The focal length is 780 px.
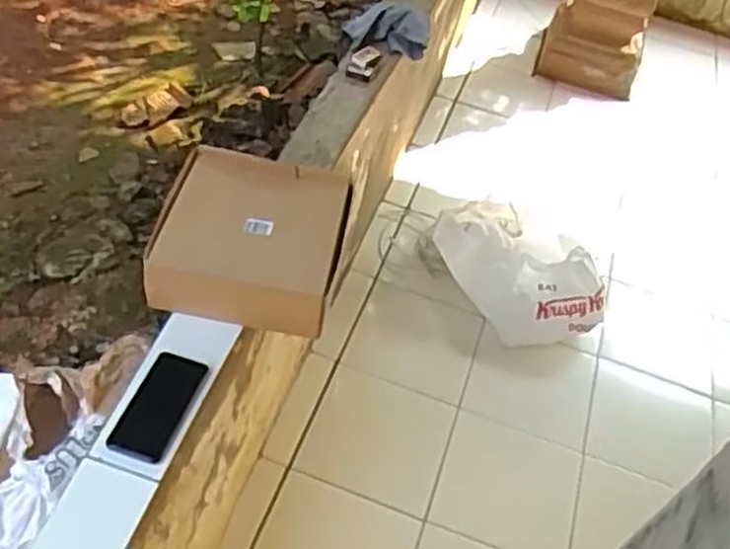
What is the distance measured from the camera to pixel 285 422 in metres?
1.712

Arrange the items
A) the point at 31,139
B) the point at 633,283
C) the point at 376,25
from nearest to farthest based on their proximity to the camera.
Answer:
1. the point at 376,25
2. the point at 633,283
3. the point at 31,139

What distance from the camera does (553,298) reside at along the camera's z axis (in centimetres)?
192.0

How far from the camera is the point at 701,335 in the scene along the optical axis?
7.156 ft

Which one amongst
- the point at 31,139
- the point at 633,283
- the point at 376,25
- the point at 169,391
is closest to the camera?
the point at 169,391

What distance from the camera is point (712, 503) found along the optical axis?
1.455 feet

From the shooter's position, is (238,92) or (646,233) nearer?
(646,233)

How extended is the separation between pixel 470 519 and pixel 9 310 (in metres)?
1.219

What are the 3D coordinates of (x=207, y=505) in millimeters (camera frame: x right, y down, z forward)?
(-256, 374, 1262)

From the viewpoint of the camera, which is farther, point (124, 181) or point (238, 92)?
point (238, 92)

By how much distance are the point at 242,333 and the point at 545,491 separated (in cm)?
96.3

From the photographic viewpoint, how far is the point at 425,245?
6.973ft

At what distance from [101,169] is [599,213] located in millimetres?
1549

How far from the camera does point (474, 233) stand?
2.023 meters

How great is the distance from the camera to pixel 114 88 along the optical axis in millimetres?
2733

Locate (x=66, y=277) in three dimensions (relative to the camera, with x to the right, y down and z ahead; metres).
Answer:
(-0.755, 0.009, 1.968)

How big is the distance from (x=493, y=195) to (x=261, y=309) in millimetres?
1254

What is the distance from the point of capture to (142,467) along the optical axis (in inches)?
38.41

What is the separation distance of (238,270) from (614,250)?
1478 mm

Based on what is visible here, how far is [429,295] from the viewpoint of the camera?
2.064m

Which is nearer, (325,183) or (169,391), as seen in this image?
(169,391)

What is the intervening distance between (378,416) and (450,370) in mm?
227

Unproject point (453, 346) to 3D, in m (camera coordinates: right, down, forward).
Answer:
(0.221, 0.179, 1.947)
